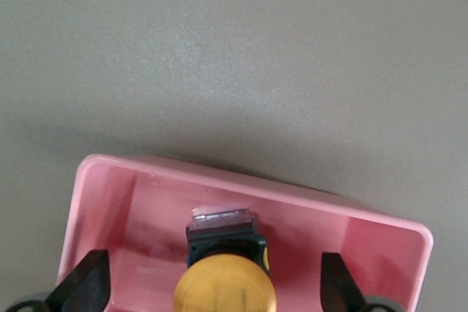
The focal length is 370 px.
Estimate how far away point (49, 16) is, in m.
0.20
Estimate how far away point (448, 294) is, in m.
0.23
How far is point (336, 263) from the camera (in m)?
0.14
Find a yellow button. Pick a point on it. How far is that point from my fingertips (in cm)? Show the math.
Where the fingertips would meet: at (218, 262), depth ≈ 16.4 cm
Yellow button: at (225, 298), depth ≈ 13.3 cm
Ahead = object depth - fingertip depth = 13.3 - 16.4 = -3.1 cm
Right of the fingertips ≈ 0.4 cm
Down from the fingertips ≈ 0.2 cm
Total distance = √(ahead² + right² + down²) = √((-3.1)² + 0.4² + 0.2²) = 3.1 cm
